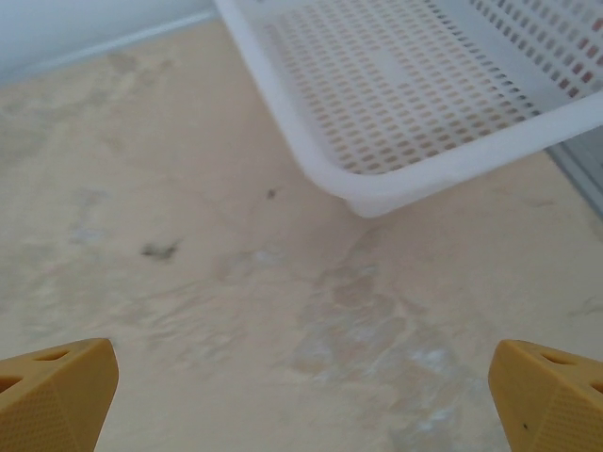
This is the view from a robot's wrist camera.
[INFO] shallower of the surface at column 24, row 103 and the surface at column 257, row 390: the surface at column 257, row 390
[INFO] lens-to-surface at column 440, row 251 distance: 10.5 in
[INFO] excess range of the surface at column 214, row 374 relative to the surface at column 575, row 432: 7.0 in
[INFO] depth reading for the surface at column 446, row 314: 9.7 in
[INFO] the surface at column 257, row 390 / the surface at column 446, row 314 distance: 5.3 in
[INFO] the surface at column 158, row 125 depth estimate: 14.0 in
